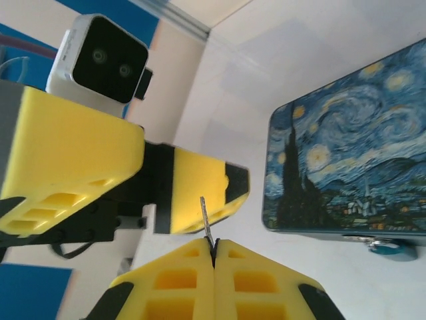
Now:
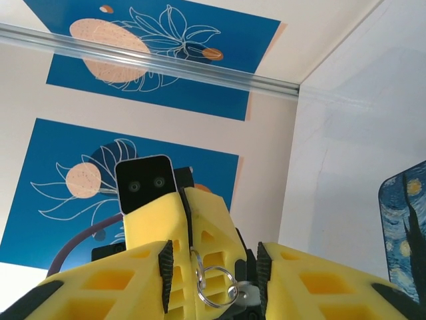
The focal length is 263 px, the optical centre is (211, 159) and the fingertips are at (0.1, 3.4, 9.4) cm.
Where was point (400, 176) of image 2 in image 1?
[290, 104]
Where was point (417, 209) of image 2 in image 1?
[297, 128]
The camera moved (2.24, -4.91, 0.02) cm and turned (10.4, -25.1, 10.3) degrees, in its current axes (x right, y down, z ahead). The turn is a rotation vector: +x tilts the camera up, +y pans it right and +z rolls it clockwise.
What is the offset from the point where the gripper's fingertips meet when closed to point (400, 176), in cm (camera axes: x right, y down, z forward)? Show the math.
Same point in image 1: (290, 104)
Lens distortion: small
Without the rotation = (290, 104) rotated by (-10.4, 25.1, -10.3) degrees = (429, 117)
Parallax in y = 117 - 176 = -59 px
Pixels from centre = 117 - 159 = -42 px
Depth = (focal length * move down - pixels from centre * move ahead) / parallax = (263 * (-4.91) - (-42) * 0.02) / (-59) = (-1291.33 - (-0.84)) / (-59) = -1290.49 / (-59) = 21.9 cm
Right of the camera ≈ 16.0 cm
Down from the camera ≈ 1.4 cm
Offset = (right, down, depth) - fingertips = (16.0, 1.4, 21.9) - (0.1, 3.4, 9.4) = (15.9, -2.0, 12.5) cm
Is that point where the fingertips would close? no
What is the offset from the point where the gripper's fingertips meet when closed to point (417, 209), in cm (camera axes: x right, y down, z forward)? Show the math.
Same point in image 1: (297, 128)
Lens distortion: small
Without the rotation = (297, 128) rotated by (-10.4, 25.1, -10.3) degrees = (450, 143)
Parallax in y = 143 - 209 = -66 px
Pixels from centre = 143 - 159 = -16 px
Depth = (focal length * move down - pixels from centre * move ahead) / parallax = (263 * (-4.91) - (-16) * 0.02) / (-66) = (-1291.33 - (-0.32)) / (-66) = -1291.01 / (-66) = 19.6 cm
Right of the camera ≈ 15.6 cm
Down from the camera ≈ 3.7 cm
Offset = (right, down, depth) - fingertips = (15.6, 3.7, 19.6) - (0.1, 3.4, 9.4) = (15.5, 0.3, 10.2) cm
Is that point where the fingertips would close? no
